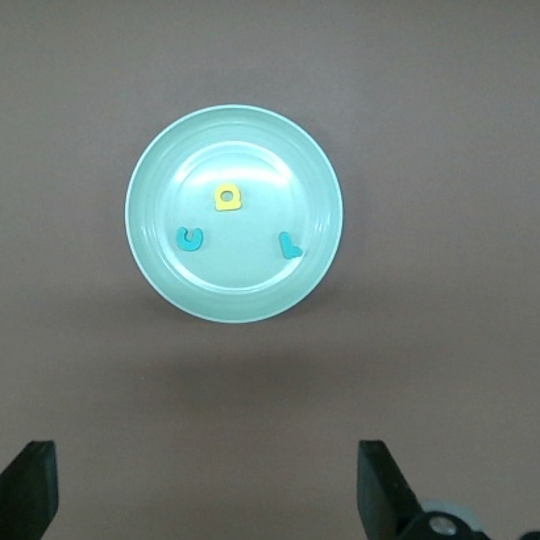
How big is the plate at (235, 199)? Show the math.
Real size: about 19.7 cm
Edge pixels: (233, 106), (233, 322)
Apparent size = 322 - 106 = 216 px
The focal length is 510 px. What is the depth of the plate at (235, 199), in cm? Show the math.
Distance = focal length * real size / apparent size = 510 * 19.7 / 216 = 46.5 cm
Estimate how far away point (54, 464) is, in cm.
15.3
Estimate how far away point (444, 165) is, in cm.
48.0
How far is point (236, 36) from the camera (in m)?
0.473
